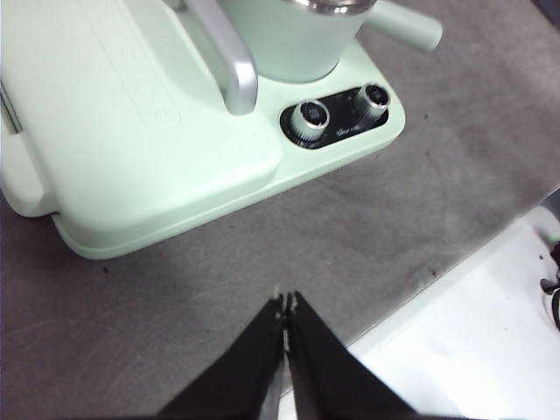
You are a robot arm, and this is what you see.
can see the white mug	No.
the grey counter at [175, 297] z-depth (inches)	12.7
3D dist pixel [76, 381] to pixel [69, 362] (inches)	0.6
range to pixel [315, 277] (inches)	14.7
